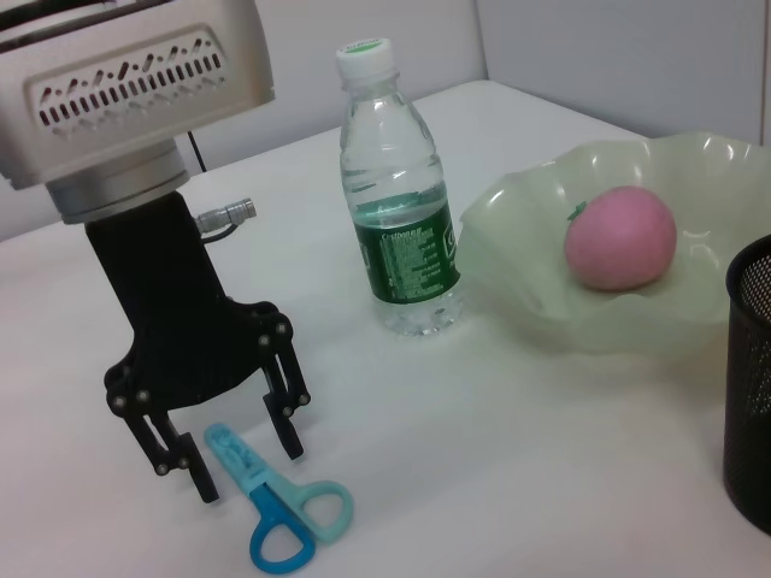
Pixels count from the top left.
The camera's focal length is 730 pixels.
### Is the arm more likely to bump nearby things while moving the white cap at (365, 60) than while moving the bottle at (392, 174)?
No.

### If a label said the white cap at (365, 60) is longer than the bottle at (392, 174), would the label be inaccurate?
Yes.

